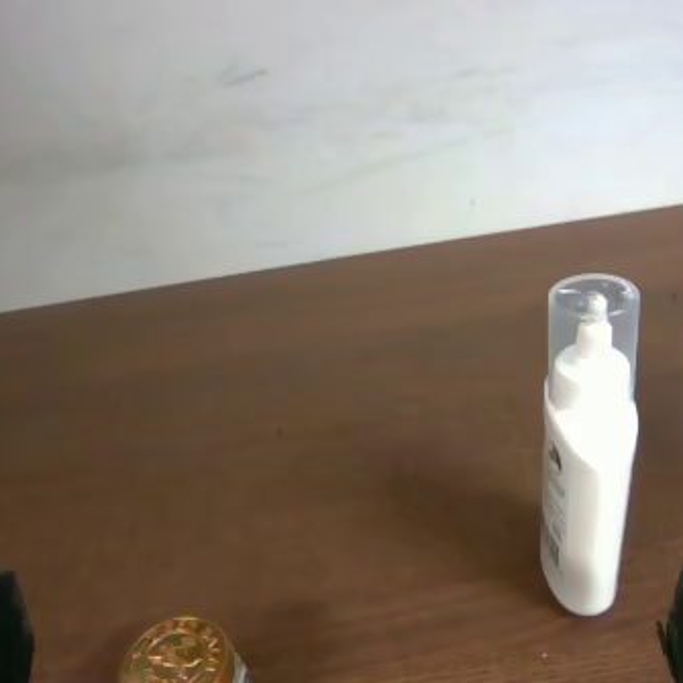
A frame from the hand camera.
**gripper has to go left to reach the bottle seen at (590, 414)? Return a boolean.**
false

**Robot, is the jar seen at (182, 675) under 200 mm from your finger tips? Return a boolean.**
true

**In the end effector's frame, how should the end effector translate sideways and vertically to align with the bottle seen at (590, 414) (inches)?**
3.2 to the right, 1.6 down

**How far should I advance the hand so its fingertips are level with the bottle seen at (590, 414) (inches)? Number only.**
4.9

